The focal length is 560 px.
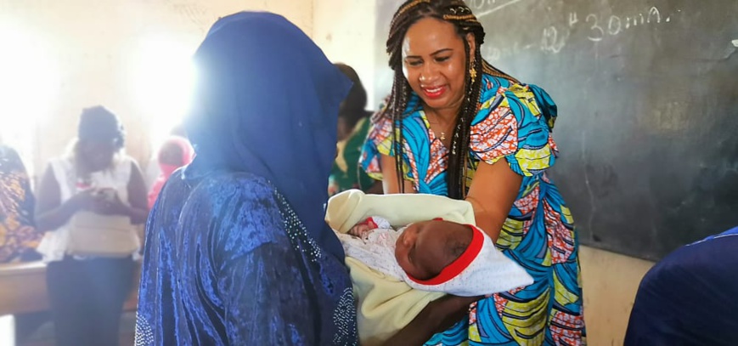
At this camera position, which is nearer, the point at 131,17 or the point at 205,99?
the point at 205,99

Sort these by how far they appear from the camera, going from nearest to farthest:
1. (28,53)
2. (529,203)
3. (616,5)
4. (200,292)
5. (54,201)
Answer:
(200,292), (529,203), (616,5), (54,201), (28,53)

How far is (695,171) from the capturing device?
1861 millimetres

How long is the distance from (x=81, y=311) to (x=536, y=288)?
9.31 ft

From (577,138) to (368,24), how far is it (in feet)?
8.36

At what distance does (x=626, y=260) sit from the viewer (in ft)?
7.38

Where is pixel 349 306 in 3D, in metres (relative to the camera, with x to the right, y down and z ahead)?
(-0.04, 0.28, 1.16)

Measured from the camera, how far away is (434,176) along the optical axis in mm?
1615

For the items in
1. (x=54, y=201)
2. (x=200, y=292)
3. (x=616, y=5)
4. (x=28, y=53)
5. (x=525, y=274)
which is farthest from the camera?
(x=28, y=53)

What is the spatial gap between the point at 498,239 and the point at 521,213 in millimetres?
95

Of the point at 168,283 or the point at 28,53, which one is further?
the point at 28,53

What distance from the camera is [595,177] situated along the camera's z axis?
2309 millimetres

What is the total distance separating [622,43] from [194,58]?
1.72m

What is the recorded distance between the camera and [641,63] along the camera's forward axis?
2.03 m

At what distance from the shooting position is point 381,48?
4.30m

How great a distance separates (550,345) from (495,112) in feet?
2.42

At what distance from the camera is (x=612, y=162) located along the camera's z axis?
221 cm

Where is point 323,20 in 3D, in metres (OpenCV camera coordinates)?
(-0.47, -1.55, 5.72)

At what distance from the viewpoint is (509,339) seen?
5.18 feet

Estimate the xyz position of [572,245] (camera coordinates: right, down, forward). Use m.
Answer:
(0.60, 0.21, 1.65)

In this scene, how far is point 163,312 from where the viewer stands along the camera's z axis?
102cm

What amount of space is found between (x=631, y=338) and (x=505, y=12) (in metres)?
2.19

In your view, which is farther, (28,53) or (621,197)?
(28,53)
